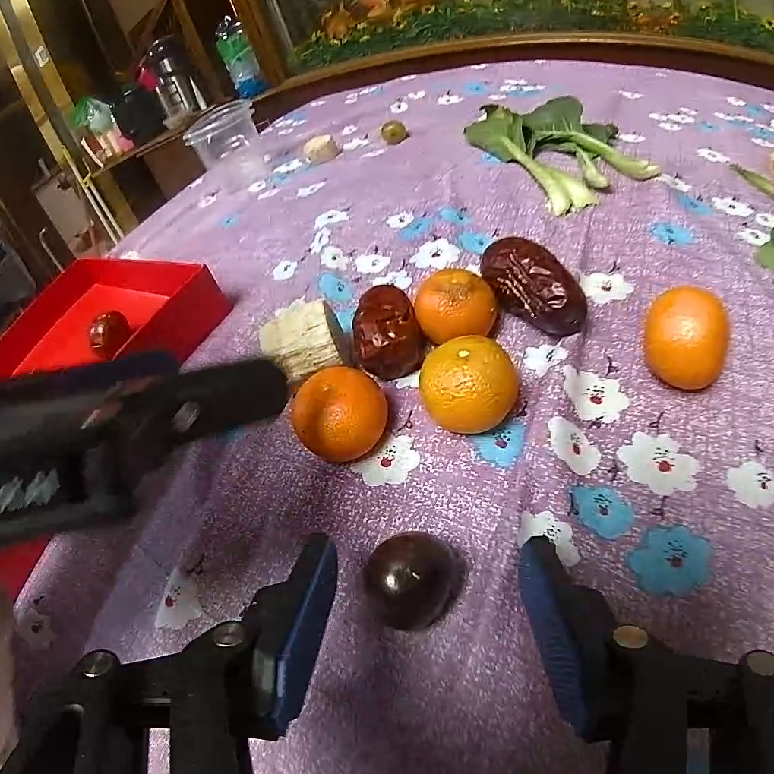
teleop here, will the dark fruit located at <413, 573> fit between the pads at 1 centimetre open?
nope
From the camera, how far is the red date located at <535, 289>? Round it.
17 centimetres
